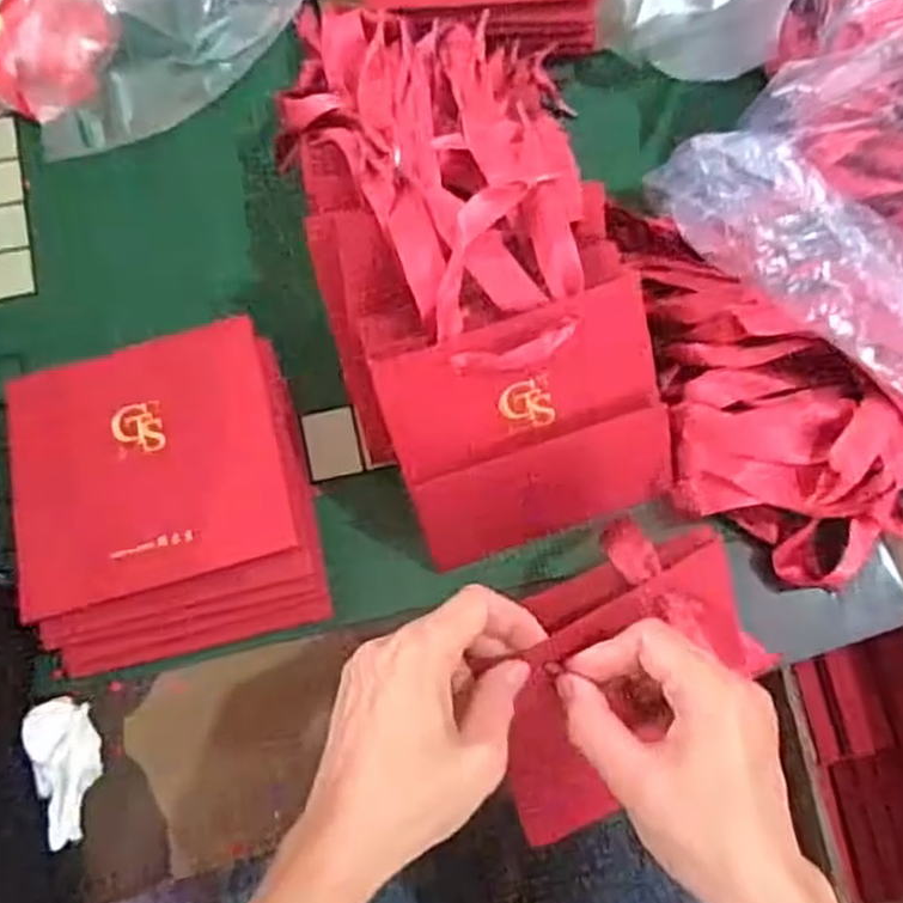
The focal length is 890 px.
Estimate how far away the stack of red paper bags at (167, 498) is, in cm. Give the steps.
Opposite edges: (117, 352), (192, 653)
Actual size ~ 16.8 cm
Apparent size = sqrt((192 - 117)**2 + (653 - 352)**2) = 310 px
Depth = focal length * actual size / apparent size = 890 * 16.8 / 310 = 48.2 cm
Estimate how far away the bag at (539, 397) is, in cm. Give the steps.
Opposite edges: (395, 462), (656, 370)
Actual size ~ 14.2 cm
Apparent size = sqrt((656 - 395)**2 + (462 - 370)**2) = 277 px
Depth = focal length * actual size / apparent size = 890 * 14.2 / 277 = 45.6 cm
